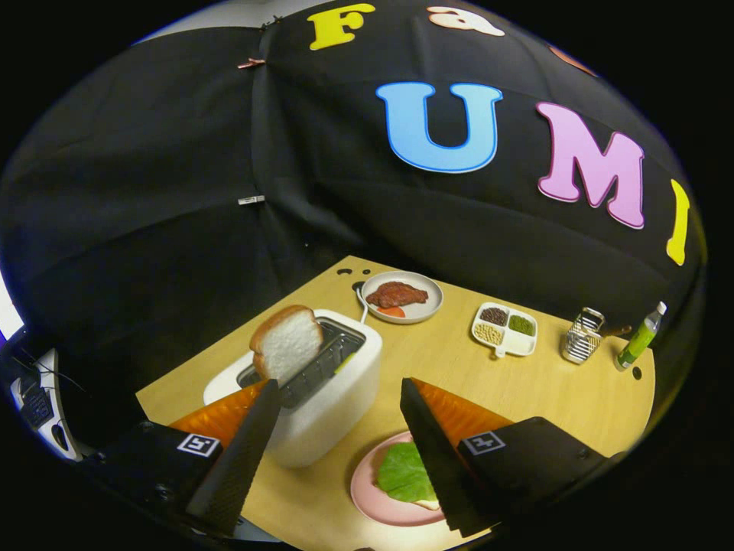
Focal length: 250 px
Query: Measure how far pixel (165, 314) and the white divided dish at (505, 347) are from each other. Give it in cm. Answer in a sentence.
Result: A straight line from pixel (165, 314) to the white divided dish at (505, 347) would be 90.9 cm long.
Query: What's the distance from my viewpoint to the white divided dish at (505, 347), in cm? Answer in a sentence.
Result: The distance between the lens and the white divided dish at (505, 347) is 42.7 cm.
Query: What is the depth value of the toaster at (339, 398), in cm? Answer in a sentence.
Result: The toaster at (339, 398) has a depth from the camera of 20.7 cm.
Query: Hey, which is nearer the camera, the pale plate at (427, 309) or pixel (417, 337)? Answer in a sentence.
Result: Of the pale plate at (427, 309) and pixel (417, 337), nearest the camera position is pixel (417, 337).
